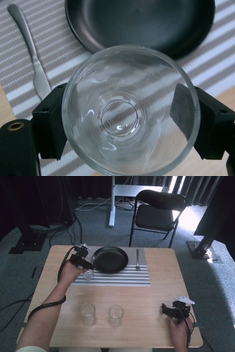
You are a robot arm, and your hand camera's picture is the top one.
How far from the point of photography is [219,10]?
254 mm

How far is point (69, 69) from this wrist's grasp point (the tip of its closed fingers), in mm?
139

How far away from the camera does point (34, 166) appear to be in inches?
1.90

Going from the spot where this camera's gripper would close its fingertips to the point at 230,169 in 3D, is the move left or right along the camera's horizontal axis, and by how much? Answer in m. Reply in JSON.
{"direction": "right", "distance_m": 0.044}

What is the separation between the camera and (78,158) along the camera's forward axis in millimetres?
201

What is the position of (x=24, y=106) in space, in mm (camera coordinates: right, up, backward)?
(-128, -26, -212)

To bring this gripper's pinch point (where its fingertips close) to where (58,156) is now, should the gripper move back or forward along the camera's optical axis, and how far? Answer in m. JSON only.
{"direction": "back", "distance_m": 0.037}

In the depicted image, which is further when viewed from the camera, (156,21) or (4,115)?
(156,21)

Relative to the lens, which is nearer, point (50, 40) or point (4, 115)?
point (4, 115)

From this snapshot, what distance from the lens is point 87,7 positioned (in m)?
0.234

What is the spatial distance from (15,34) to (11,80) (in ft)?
0.238

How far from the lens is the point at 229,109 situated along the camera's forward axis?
0.075 metres

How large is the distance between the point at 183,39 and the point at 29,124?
0.222 metres

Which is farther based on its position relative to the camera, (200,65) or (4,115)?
(200,65)

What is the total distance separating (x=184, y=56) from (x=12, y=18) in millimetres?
263

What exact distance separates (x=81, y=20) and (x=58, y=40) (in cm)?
4.6

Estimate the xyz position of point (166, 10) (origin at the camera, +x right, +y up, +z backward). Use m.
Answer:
(0.074, 0.118, -0.243)

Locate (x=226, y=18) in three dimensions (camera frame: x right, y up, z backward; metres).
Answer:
(0.168, 0.108, -0.251)

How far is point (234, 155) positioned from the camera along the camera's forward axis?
7.1cm

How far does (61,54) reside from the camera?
23.0 cm

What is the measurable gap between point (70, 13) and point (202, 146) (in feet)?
0.724

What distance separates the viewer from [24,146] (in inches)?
2.17

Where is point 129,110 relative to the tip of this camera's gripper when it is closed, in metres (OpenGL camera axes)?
(0.008, -0.019, -0.070)

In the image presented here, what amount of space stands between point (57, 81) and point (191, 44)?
191mm

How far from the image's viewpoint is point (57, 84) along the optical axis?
0.722 feet
